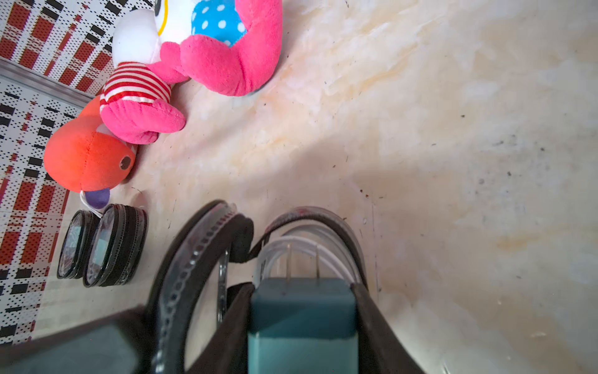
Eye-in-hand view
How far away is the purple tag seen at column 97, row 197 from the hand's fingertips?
About 0.390 meters from the purple tag seen at column 97, row 197.
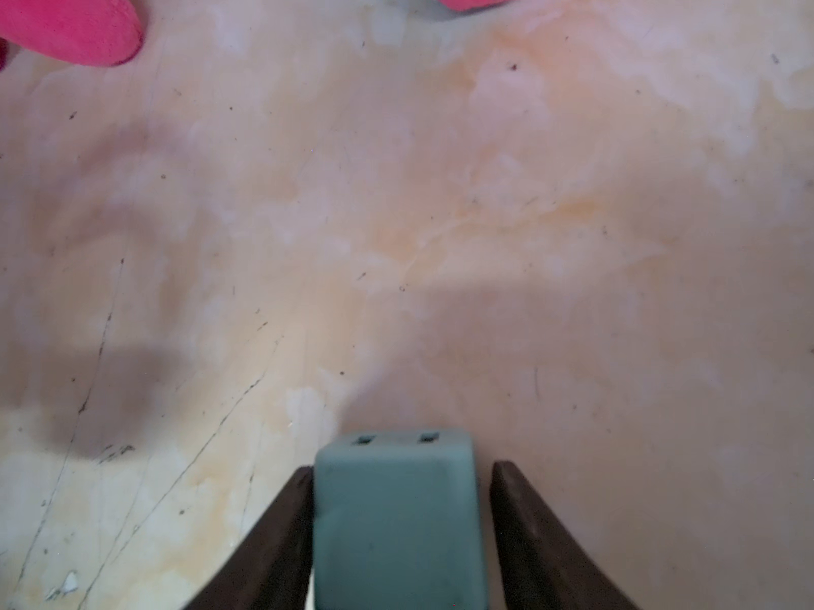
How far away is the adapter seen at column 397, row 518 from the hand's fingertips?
About 0.016 meters from the adapter seen at column 397, row 518.
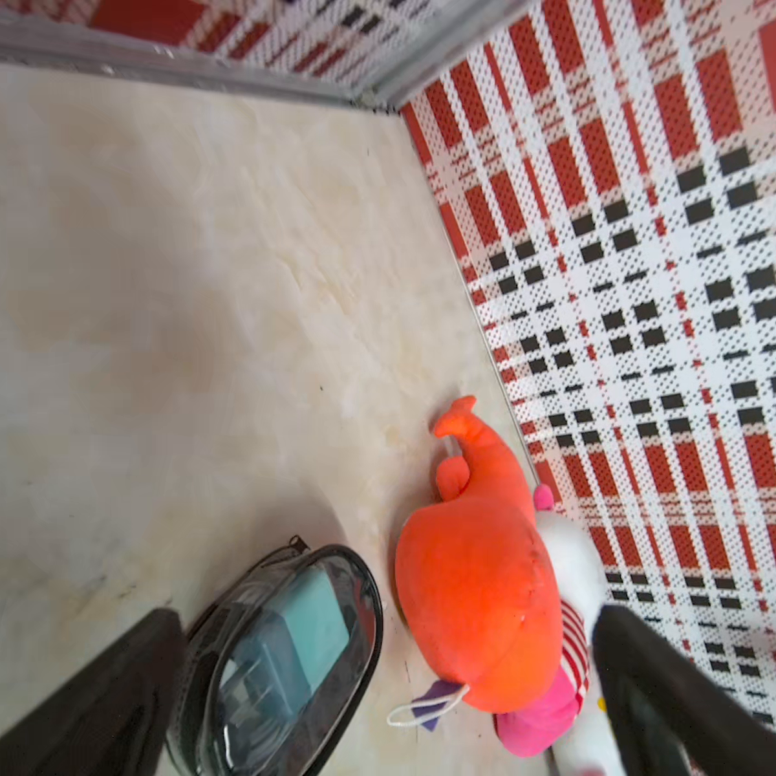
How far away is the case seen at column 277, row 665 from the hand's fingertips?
About 0.114 meters from the case seen at column 277, row 665.
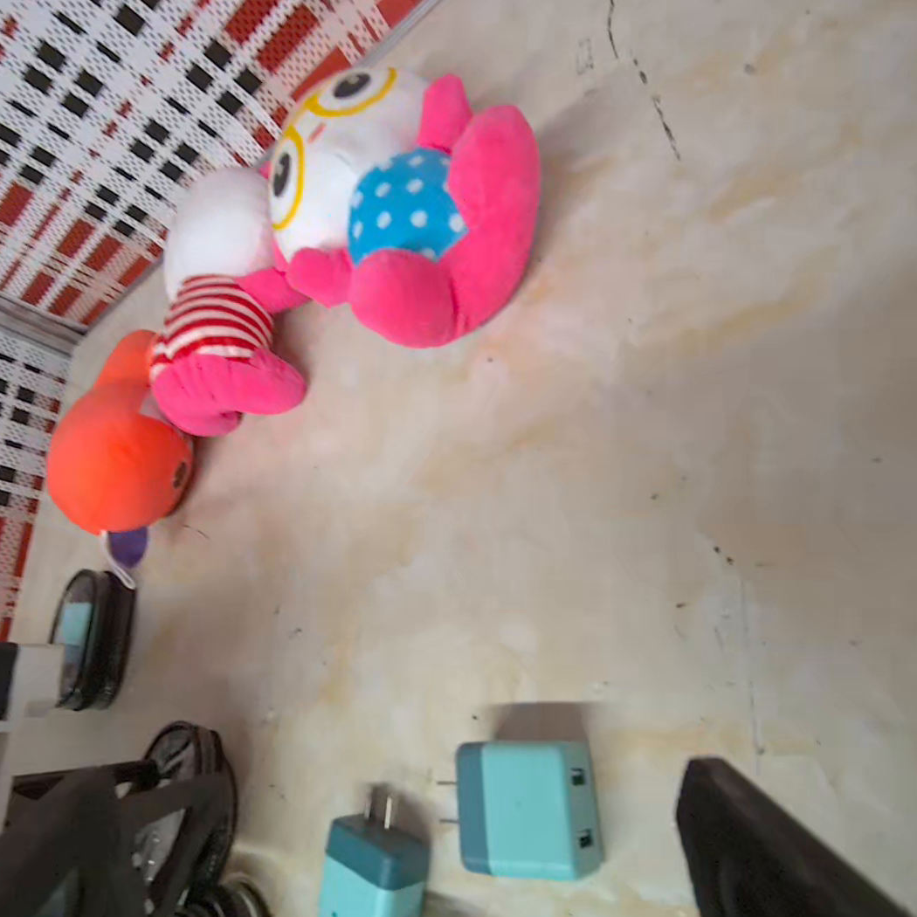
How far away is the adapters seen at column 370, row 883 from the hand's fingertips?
About 0.178 meters from the adapters seen at column 370, row 883.
